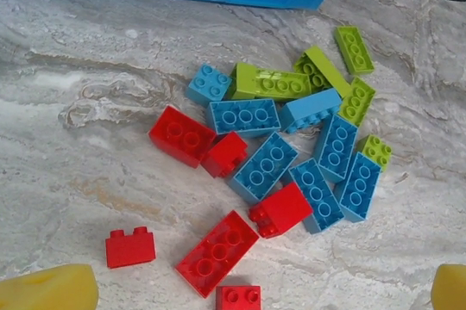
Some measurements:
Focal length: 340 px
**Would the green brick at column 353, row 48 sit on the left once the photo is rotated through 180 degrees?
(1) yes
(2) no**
(1) yes

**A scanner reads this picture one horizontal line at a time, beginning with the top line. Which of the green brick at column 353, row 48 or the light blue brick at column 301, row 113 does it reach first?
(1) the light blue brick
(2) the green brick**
(2) the green brick

